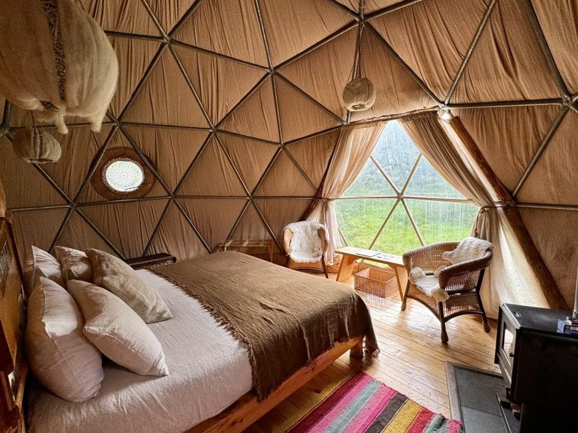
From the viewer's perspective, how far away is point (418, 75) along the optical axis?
3687 millimetres

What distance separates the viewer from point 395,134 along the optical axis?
18.3ft

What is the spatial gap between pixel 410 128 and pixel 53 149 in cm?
480

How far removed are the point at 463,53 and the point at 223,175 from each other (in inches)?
172

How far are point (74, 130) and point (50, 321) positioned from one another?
4.15 meters

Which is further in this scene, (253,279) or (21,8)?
(253,279)

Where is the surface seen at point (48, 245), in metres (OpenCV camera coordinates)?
(-3.92, 0.49, 4.68)

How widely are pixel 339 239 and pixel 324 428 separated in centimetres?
440

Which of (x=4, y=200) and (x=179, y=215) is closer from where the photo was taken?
(x=4, y=200)

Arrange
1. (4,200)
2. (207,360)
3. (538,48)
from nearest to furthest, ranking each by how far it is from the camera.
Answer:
(207,360)
(538,48)
(4,200)

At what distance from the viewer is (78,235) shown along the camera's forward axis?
190 inches

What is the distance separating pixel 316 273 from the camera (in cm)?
584

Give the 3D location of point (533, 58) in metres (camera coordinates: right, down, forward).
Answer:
(2.41, -1.55, 2.73)

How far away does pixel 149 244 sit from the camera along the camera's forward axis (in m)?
5.45

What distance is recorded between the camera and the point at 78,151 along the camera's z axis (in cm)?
458

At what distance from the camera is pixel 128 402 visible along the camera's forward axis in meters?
1.48

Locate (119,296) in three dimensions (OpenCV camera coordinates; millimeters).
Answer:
(-1244, 594, 2081)

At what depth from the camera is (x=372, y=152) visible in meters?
5.57

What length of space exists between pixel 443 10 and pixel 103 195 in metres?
5.51

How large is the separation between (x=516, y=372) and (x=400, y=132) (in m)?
4.51

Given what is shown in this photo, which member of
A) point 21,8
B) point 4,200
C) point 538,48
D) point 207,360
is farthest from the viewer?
point 4,200

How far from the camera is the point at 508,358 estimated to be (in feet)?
7.19

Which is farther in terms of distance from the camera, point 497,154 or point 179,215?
point 179,215
